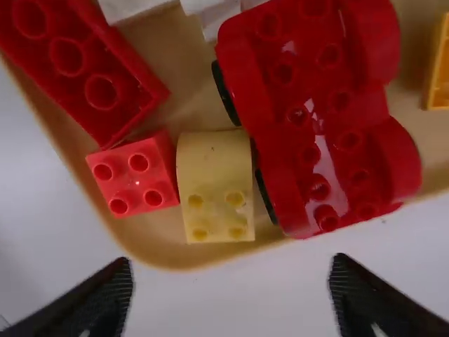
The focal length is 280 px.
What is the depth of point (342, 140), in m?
0.106
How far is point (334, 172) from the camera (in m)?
0.111
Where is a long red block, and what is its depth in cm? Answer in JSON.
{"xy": [85, 67], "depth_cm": 10.3}
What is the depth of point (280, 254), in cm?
15.9
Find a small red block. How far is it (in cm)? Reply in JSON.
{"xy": [134, 173], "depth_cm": 12.2}
